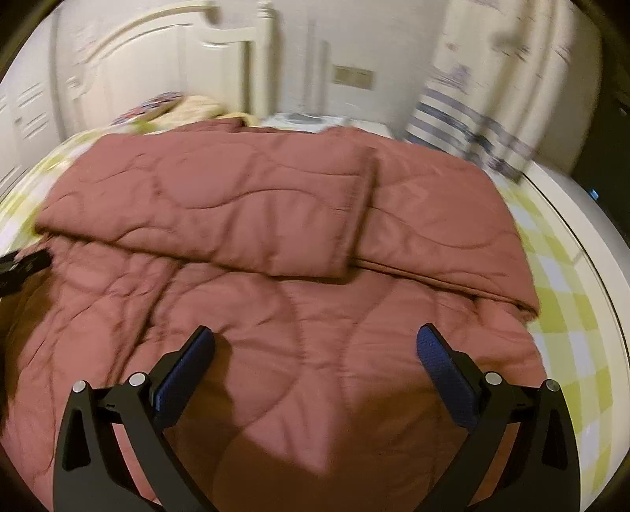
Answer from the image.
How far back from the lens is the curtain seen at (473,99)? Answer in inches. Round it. 19 inches
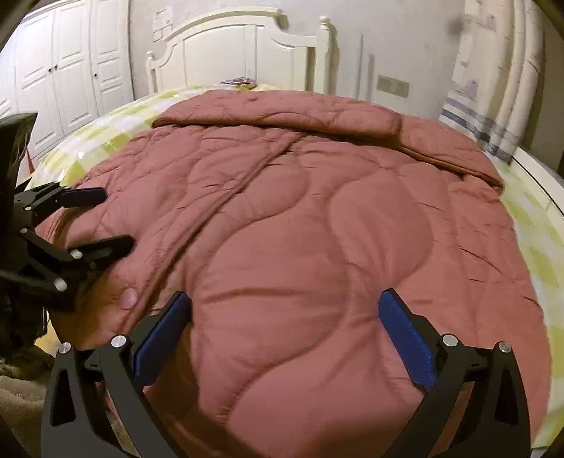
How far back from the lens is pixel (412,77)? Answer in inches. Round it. 33 inches
